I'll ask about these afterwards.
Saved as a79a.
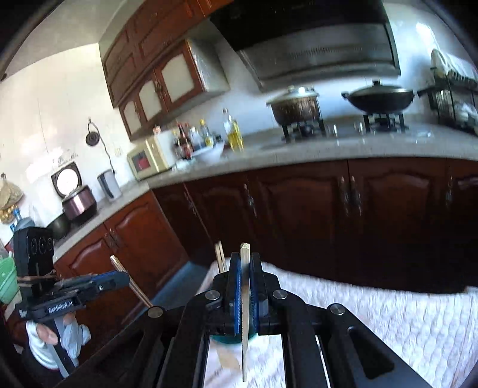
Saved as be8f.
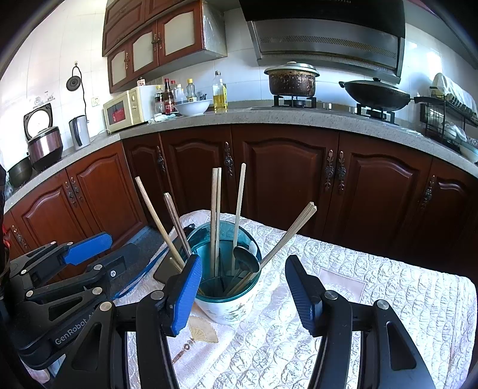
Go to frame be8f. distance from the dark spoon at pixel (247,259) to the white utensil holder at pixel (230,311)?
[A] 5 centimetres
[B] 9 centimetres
B
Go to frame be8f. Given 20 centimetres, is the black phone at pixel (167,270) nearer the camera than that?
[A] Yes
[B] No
B
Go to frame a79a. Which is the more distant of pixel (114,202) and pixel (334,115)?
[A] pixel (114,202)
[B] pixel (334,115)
A
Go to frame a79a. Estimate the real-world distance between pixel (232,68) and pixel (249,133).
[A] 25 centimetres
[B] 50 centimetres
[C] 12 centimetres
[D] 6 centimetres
B
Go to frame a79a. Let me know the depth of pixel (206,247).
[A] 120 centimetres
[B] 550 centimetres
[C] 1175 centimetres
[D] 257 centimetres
A
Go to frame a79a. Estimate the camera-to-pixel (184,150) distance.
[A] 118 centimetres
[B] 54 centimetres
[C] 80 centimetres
A
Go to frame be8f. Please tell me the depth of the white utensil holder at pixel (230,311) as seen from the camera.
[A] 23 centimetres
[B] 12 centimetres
A
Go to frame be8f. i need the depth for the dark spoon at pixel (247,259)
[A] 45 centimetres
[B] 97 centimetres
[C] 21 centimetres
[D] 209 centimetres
C
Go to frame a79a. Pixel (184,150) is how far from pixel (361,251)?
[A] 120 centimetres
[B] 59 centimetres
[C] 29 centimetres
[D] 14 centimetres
A
